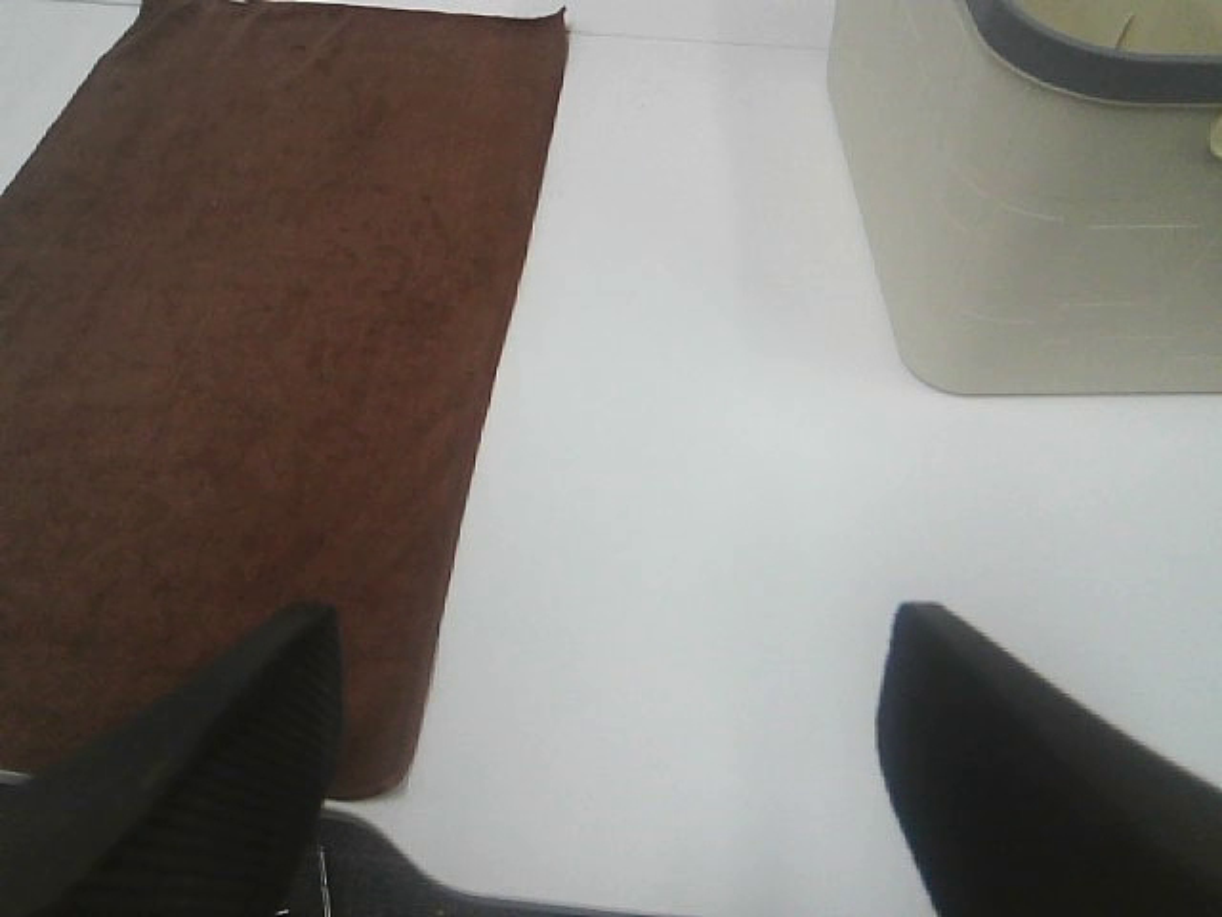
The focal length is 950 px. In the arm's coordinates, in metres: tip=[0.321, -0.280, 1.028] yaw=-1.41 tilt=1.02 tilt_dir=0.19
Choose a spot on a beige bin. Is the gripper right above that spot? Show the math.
Beige bin: pixel (1032, 213)
Going straight down, the gripper lands: below the picture
Offset right in the picture ≈ 0.174 m
Offset up in the picture ≈ 0.268 m
Picture right, in the arm's axes = (cos(yaw), sin(yaw)) = (cos(-1.41), sin(-1.41)) = (0.160, -0.987)
Picture up, in the arm's axes = (-sin(yaw), cos(yaw)) = (0.987, 0.160)
Move = offset right × picture right + offset up × picture up = 0.174 × (0.160, -0.987) + 0.268 × (0.987, 0.160) = (0.292, -0.129) m
New position = tip + move = (0.321, -0.280) + (0.292, -0.129) = (0.613, -0.409) m
Length of the move = √(0.292² + (-0.129)²) = 0.319 m
Lined up (within 0.02 m)? 0.319 ≥ 0.02, so no
